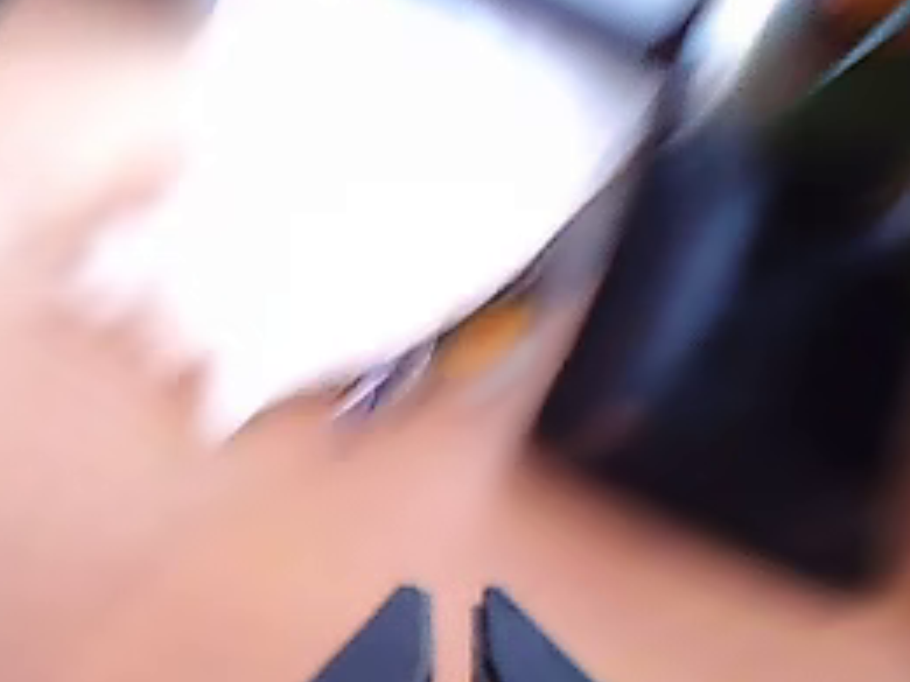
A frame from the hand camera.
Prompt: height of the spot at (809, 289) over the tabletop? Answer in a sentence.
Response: Its height is 2.4 centimeters.

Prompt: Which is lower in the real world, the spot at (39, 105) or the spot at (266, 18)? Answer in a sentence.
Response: It's the spot at (39, 105).

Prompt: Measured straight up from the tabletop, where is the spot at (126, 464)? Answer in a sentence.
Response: Its height is 0.0 centimeters.

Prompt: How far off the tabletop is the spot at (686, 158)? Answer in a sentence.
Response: Its height is 2.4 centimeters.

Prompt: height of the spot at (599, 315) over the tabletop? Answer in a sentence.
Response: It's 2.1 centimeters up.

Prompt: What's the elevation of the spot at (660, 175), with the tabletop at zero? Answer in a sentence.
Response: Its height is 2.3 centimeters.

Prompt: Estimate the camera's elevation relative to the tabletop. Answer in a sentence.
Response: It's 35.9 centimeters up.

